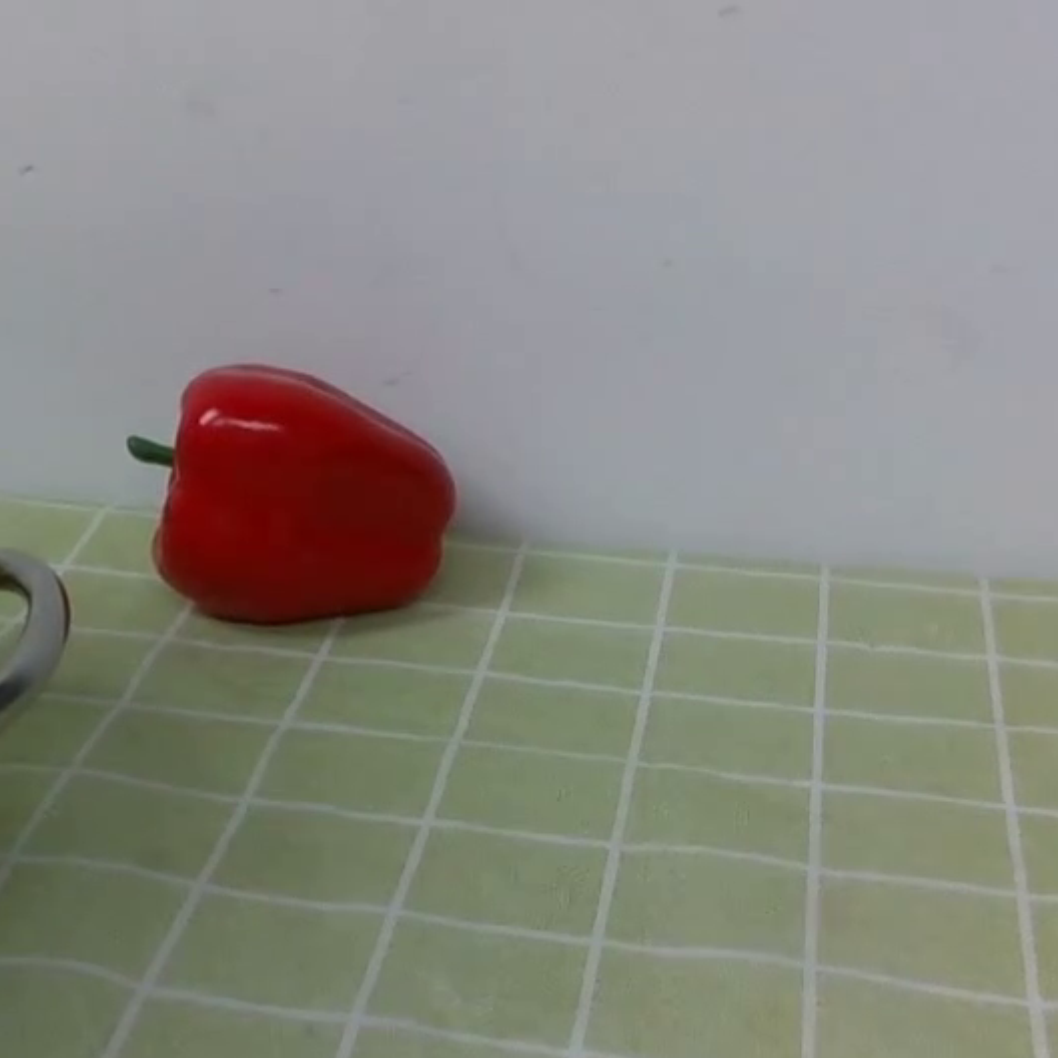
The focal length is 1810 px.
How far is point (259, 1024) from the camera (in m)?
0.400
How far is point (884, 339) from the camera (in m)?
0.548
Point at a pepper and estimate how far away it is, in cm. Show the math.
Location: (309, 497)
Endpoints: (163, 508), (445, 468)
Apparent size = sqrt((445 - 163)^2 + (508 - 468)^2) = 285 px
True size ≈ 8.7 cm
Depth = focal length * true size / apparent size = 1810 * 8.7 / 285 = 55.3 cm
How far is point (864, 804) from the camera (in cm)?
47.2
